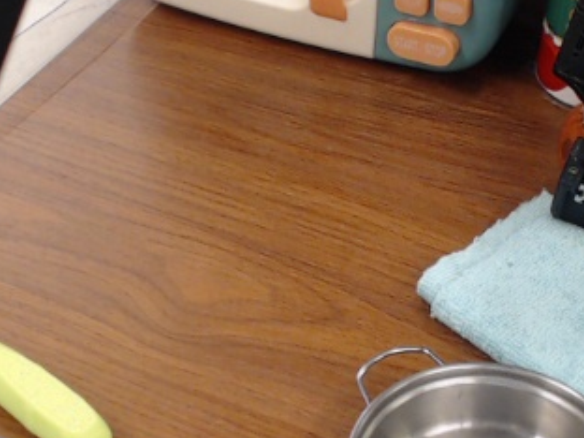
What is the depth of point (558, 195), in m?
0.483
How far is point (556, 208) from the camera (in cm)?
49.3
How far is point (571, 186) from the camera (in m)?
0.474
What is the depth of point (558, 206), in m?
0.497
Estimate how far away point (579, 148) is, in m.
0.464
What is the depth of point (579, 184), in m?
0.472
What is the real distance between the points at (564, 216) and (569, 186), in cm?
2.9
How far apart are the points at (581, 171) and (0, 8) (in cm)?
34.1
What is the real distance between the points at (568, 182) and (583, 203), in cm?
2.2
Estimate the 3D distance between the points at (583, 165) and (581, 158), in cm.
0.4
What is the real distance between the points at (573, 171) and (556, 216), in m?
0.040
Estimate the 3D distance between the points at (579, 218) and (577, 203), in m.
0.009
